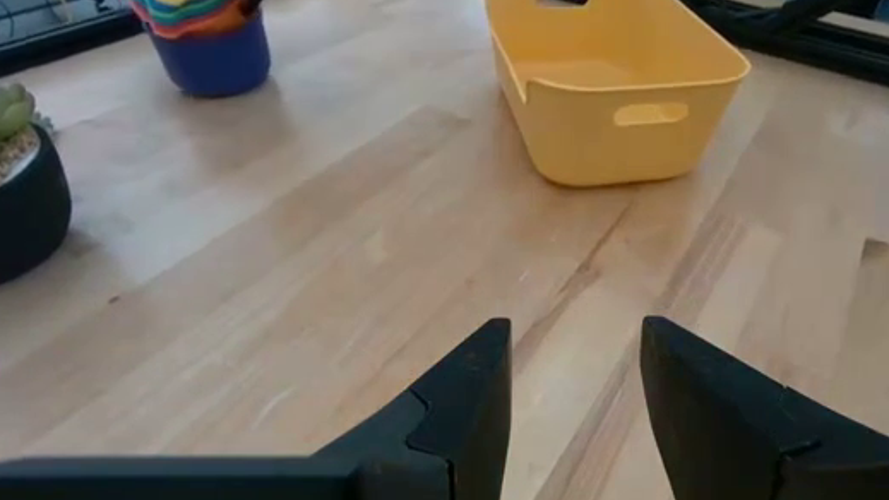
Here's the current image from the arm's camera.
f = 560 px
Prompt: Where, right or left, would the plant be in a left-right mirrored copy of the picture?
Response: Right.

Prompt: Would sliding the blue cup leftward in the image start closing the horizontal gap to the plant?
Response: Yes.

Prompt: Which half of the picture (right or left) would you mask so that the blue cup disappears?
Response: Left.

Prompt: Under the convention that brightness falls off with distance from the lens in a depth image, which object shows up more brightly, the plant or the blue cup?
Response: The plant.

